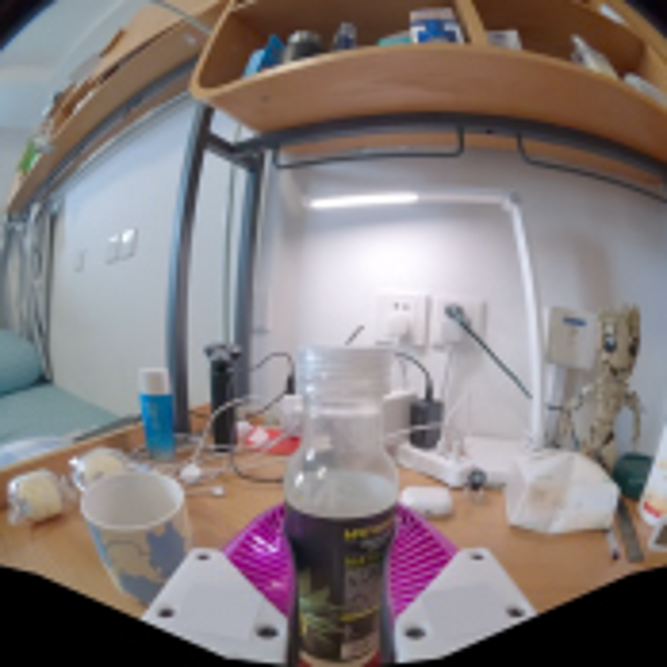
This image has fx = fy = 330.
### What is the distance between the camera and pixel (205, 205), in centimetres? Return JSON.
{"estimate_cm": 71.3}

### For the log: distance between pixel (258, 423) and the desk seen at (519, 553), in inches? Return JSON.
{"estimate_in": 18.6}

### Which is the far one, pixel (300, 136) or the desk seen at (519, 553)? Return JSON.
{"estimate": "pixel (300, 136)"}

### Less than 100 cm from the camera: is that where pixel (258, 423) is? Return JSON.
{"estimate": true}

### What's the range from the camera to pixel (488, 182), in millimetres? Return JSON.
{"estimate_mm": 484}

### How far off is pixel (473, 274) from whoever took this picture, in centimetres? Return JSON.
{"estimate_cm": 50.3}

